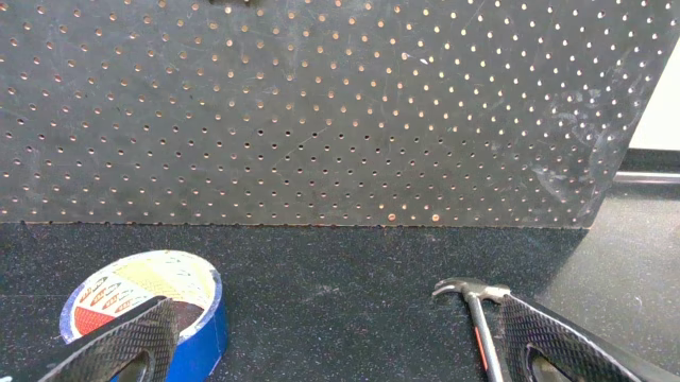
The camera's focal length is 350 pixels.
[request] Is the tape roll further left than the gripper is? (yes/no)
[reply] yes
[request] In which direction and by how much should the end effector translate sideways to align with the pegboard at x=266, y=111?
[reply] left: 7.1 centimeters
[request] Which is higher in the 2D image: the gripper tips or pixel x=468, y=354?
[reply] the gripper tips
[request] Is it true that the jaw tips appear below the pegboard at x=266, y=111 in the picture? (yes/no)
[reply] yes
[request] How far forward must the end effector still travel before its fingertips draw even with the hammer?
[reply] 15.6 centimeters
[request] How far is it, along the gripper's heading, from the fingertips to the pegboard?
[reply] 24.2 centimeters
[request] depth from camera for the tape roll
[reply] 25.7 centimeters
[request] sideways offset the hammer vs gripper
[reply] right: 11.7 centimeters
